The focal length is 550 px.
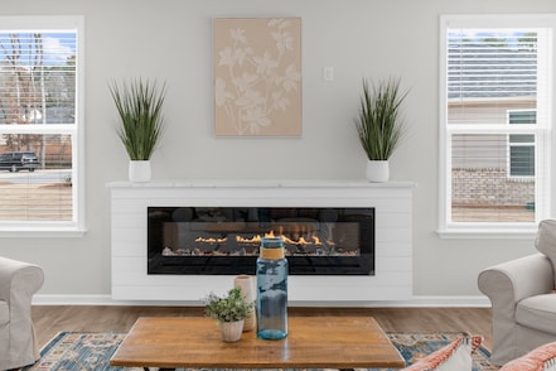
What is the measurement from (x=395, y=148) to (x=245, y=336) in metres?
2.56

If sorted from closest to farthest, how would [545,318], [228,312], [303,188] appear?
[228,312]
[545,318]
[303,188]

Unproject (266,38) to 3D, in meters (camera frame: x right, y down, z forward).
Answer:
(-0.10, -1.23, 4.56)

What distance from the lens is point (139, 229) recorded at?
14.5 feet

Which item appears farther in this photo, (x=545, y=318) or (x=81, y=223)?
(x=81, y=223)

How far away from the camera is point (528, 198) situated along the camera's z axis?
4843 mm

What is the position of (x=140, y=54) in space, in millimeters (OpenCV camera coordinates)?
(-1162, -1102, 4570)

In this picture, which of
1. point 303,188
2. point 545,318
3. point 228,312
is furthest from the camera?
point 303,188

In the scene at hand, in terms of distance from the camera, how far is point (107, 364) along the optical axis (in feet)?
11.0

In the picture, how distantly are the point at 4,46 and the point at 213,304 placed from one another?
11.1 feet

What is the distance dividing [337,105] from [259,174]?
0.88 meters

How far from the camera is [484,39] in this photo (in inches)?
186

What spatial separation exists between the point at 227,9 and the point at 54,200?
2204 millimetres

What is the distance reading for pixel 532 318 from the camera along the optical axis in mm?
3174

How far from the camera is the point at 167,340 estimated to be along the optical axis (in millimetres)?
2586

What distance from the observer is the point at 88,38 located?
4.55m

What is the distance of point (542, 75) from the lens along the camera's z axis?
15.6 ft

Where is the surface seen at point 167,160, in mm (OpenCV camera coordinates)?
(-942, -209, 4641)

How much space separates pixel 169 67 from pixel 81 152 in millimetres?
1034

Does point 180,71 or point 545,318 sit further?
point 180,71

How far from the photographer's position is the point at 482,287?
11.2 ft

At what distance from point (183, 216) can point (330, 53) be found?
1829 mm

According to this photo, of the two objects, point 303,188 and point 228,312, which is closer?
point 228,312
